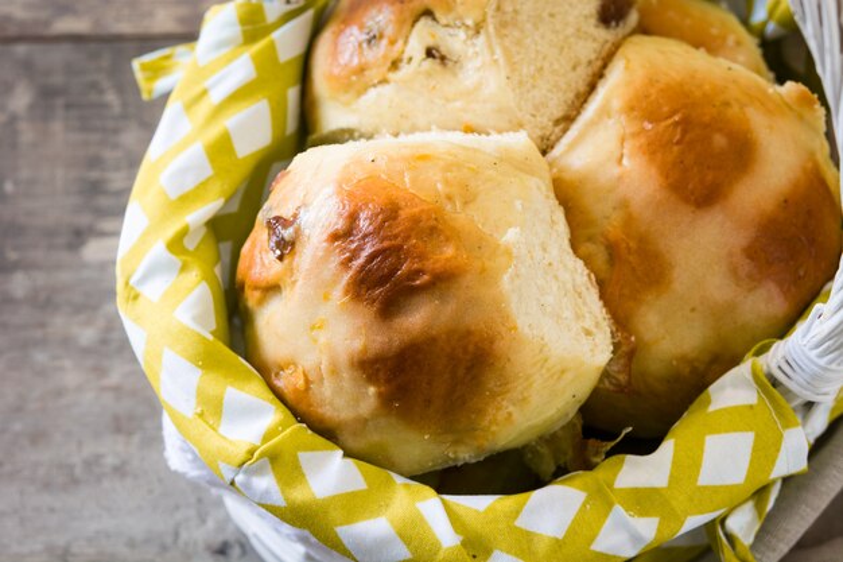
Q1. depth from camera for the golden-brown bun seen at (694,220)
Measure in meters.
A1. 0.339 m

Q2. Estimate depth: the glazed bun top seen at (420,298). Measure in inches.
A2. 12.4 in

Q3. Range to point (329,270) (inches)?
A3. 12.6 in

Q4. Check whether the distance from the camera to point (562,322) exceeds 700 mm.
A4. No

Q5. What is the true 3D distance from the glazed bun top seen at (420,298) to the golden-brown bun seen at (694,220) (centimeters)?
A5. 6.7 cm

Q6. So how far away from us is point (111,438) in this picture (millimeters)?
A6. 435 mm

